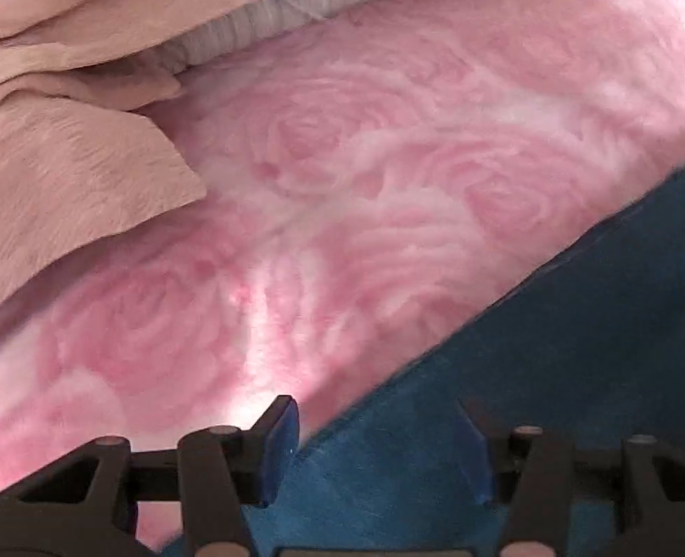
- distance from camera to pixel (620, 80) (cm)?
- 33.9 centimeters
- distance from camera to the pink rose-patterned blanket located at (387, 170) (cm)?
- 29.2 centimeters
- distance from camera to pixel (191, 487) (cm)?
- 7.9 centimeters
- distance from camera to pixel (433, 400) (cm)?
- 20.1 centimeters
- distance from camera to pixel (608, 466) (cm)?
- 8.4 centimeters
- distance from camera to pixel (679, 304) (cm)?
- 21.0 centimeters
